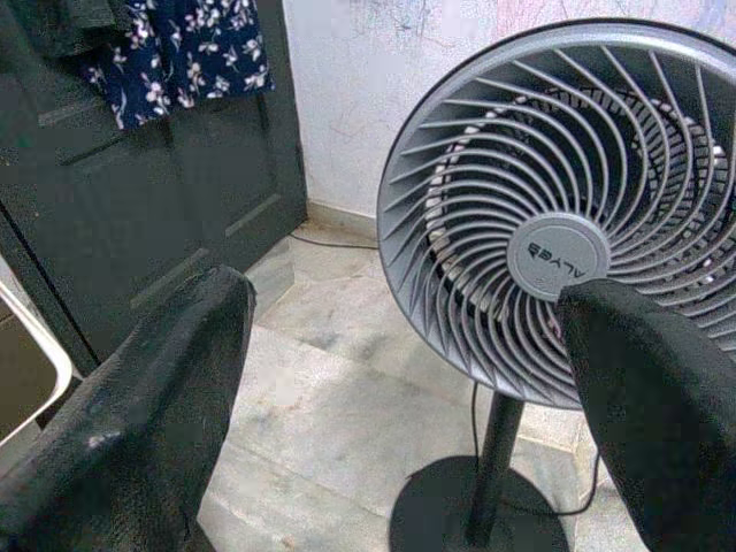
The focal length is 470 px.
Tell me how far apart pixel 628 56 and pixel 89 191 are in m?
0.927

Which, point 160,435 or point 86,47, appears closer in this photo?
point 160,435

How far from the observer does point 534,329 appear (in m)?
0.333

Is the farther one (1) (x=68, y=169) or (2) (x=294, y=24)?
(2) (x=294, y=24)

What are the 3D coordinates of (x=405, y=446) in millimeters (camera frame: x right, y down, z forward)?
(76, 345, 922)

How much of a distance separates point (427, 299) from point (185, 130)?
87.9 cm

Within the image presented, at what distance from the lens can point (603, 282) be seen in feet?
0.313

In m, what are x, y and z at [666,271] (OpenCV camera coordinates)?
(0.176, 0.000, 0.274)

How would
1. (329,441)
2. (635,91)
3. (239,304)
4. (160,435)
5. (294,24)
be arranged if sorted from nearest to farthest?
(160,435)
(239,304)
(635,91)
(329,441)
(294,24)

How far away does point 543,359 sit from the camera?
343 millimetres

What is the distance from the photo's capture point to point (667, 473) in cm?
6.8

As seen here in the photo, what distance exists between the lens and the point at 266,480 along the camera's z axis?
886mm

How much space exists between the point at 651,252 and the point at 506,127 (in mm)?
113

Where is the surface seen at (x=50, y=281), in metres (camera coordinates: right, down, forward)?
(-0.590, 0.018, 0.874)

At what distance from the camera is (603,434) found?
8.6cm

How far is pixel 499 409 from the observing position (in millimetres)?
566

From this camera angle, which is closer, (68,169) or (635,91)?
(635,91)

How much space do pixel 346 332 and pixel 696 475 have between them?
1103mm

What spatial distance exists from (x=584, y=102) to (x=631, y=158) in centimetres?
4.2

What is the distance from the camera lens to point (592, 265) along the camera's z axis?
0.288 metres

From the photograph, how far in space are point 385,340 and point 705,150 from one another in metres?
0.920

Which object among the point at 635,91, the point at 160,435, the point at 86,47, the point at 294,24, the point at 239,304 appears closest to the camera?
the point at 160,435

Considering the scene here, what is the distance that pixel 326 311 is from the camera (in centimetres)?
121.8
